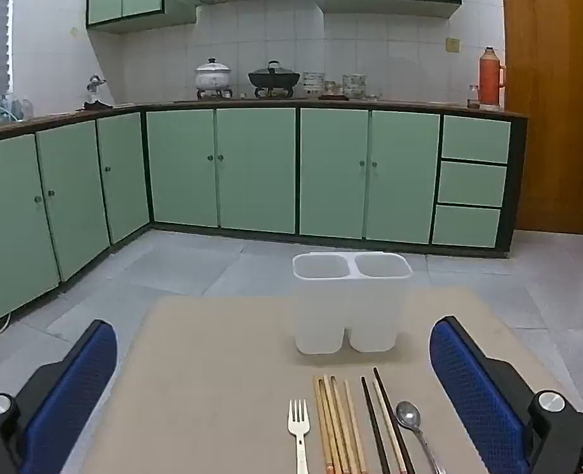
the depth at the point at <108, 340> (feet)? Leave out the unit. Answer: 0.4
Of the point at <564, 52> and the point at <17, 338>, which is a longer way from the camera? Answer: point at <564, 52>
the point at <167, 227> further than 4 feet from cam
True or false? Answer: true
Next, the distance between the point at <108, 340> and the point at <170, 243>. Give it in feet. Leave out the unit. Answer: 7.1
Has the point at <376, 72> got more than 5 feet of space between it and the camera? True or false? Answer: true
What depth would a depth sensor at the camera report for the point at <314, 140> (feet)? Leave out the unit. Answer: 6.4
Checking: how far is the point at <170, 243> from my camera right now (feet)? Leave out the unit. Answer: 7.1
